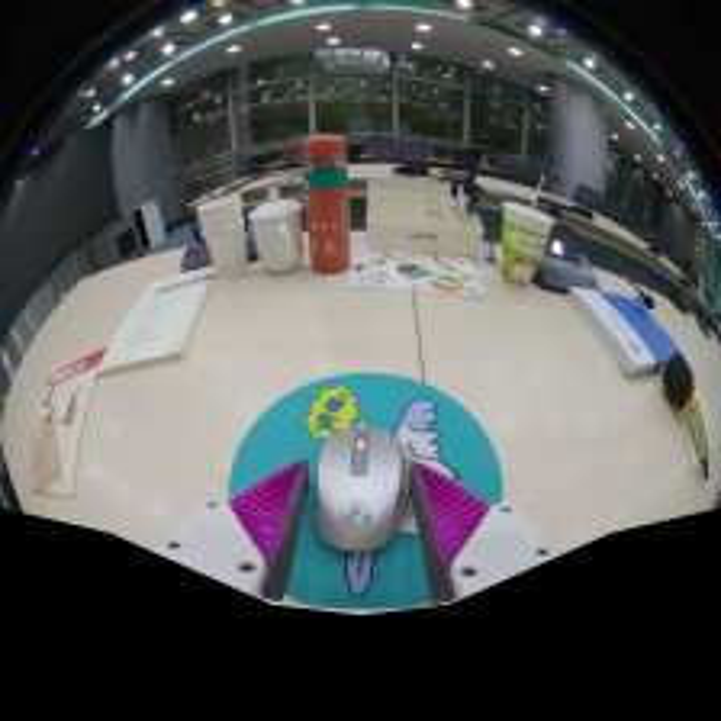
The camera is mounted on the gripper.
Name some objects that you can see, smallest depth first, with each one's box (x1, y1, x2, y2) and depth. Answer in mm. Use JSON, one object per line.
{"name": "teal round mouse pad", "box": [229, 373, 502, 608], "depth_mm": 236}
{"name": "red thermos bottle", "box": [299, 135, 351, 274], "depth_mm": 309}
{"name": "green paper cup", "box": [499, 203, 554, 286], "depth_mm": 330}
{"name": "white paper notepad", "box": [100, 270, 216, 373], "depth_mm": 347}
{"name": "white lidded mug", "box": [196, 193, 248, 280], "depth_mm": 370}
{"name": "white lidded mug", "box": [248, 187, 303, 274], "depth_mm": 373}
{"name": "colorful sticker sheet", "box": [348, 251, 486, 296], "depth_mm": 434}
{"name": "beige box", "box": [367, 177, 483, 258], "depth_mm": 485}

